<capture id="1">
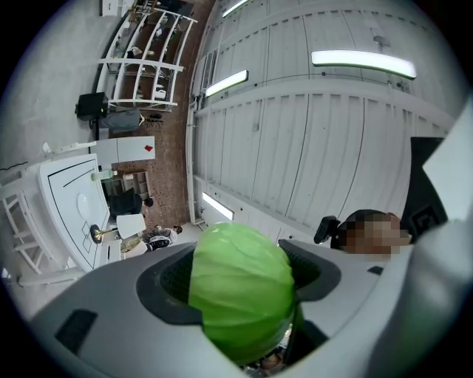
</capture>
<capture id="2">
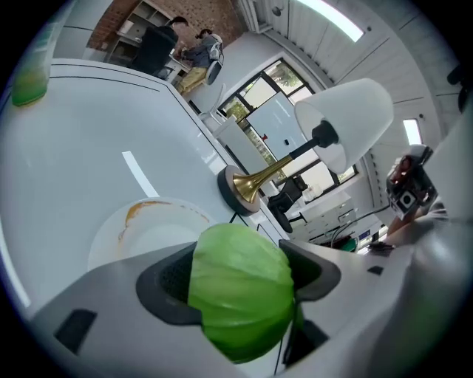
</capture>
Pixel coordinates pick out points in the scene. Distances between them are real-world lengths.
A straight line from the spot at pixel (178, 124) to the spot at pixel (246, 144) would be 35 centimeters long.
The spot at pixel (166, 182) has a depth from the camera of 14 centimeters.
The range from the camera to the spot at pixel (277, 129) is 190 centimeters.
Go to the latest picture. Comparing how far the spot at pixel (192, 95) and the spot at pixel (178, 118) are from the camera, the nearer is the spot at pixel (178, 118).
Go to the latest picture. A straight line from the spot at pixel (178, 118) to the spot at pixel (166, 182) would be 22 centimeters long.
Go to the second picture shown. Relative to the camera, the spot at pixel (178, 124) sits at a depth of 23 centimeters.
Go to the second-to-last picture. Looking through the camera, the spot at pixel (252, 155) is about 201 centimeters away.
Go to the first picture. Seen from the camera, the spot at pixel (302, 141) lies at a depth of 136 centimeters.
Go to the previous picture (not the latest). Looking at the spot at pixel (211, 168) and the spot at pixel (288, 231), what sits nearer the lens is the spot at pixel (288, 231).
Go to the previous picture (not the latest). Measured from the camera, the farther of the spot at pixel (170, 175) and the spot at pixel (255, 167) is the spot at pixel (170, 175).
